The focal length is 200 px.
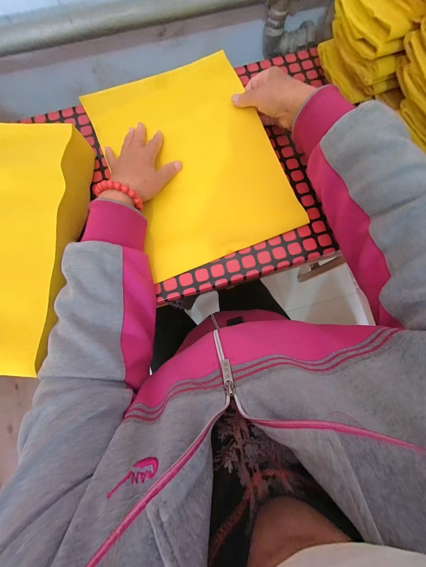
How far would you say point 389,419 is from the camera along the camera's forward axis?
154mm

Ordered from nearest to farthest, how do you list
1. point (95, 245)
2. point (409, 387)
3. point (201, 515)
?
point (201, 515) → point (409, 387) → point (95, 245)

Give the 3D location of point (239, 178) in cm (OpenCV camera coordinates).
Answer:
(4.6, -18.0, 34.4)

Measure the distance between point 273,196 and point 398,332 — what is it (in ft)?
0.837

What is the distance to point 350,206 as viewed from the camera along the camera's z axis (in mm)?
261

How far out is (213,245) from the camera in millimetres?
327

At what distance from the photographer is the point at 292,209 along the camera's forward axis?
32.8 cm

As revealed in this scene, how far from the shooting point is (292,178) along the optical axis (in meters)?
0.348

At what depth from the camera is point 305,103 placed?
0.274 metres

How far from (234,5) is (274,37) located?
106 millimetres

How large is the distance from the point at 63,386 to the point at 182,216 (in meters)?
0.275

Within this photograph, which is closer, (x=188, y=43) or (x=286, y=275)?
(x=188, y=43)

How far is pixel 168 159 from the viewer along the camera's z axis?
352mm

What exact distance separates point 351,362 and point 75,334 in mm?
297

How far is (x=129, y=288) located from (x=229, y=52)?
0.590m

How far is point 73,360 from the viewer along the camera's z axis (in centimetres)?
21.8

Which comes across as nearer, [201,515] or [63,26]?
[201,515]

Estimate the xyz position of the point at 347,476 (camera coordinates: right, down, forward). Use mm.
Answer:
(82, 119, 123)

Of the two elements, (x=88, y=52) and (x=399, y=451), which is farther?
(x=88, y=52)

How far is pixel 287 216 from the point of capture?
328 millimetres

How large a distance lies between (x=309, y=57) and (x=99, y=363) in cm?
64.7

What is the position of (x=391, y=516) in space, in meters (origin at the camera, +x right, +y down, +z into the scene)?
(0.096, 0.126, 0.109)

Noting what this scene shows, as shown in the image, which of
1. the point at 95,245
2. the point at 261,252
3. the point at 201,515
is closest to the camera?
the point at 201,515
